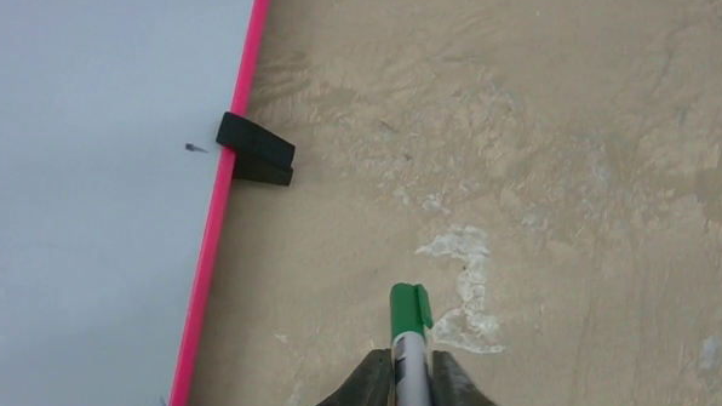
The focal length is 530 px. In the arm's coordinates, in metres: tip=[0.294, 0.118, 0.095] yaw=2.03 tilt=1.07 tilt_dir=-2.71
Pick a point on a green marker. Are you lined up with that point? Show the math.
Green marker: at (410, 307)
Going straight down, the gripper lands at: (410, 368)
Gap right in the image ≈ 0.001 m
Gap up in the image ≈ 0.022 m
Image right, in the arm's axes = (cos(yaw), sin(yaw)) = (cos(2.03), sin(2.03)) = (-0.443, 0.896)
Image up, in the arm's axes = (-sin(yaw), cos(yaw)) = (-0.896, -0.443)
Move = gap right × image right + gap up × image up = 0.001 × (-0.443, 0.896) + 0.022 × (-0.896, -0.443) = (-0.020, -0.009) m
Goal = tip + move = (0.294, 0.118) + (-0.020, -0.009) = (0.274, 0.109) m
Length of the move = √((-0.020)² + (-0.009)²) = 0.022 m
Lined up (within 0.02 m)? 0.022 ≥ 0.02, so no
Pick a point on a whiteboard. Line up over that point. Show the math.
Whiteboard: at (38, 159)
Going straight down, the gripper lands at: (410, 368)
Gap right in the image ≈ -0.121 m
Gap up in the image ≈ 0.067 m
Image right, in the arm's axes = (cos(yaw), sin(yaw)) = (cos(2.03), sin(2.03)) = (-0.443, 0.896)
Image up, in the arm's axes = (-sin(yaw), cos(yaw)) = (-0.896, -0.443)
Move = gap right × image right + gap up × image up = -0.121 × (-0.443, 0.896) + 0.067 × (-0.896, -0.443) = (-0.006, -0.138) m
Goal = tip + move = (0.294, 0.118) + (-0.006, -0.138) = (0.288, -0.020) m
Length of the move = √((-0.006)² + (-0.138)²) = 0.138 m
Already lined up (within 0.02 m)? 0.138 ≥ 0.02, so no
